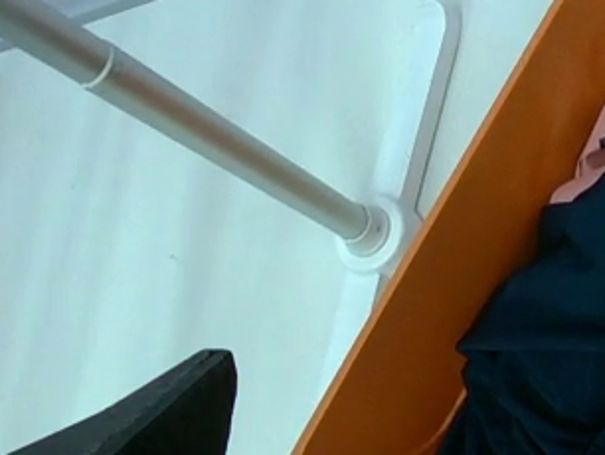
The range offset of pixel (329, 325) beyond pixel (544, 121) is 188 mm.
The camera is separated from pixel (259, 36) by 694 mm.
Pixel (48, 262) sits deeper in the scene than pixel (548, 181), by 364 mm.
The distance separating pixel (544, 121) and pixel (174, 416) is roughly 292 mm.
